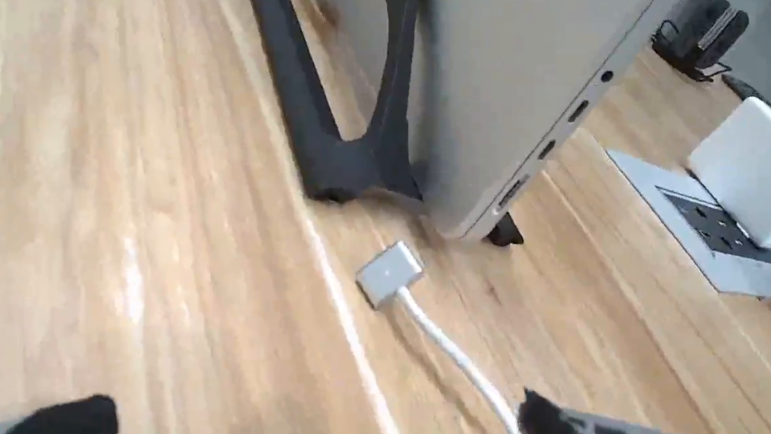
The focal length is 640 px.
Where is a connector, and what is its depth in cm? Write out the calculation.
Location: (397, 264)
Edge pixels: (364, 294), (414, 253)
Apparent size = sqrt((414 - 364)^2 + (294 - 253)^2) = 65 px
Actual size: about 2.0 cm
Distance from the camera = focal length * actual size / apparent size = 640 * 2.0 / 65 = 19.7 cm
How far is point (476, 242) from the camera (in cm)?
25.2
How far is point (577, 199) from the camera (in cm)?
33.4
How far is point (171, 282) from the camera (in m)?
0.16
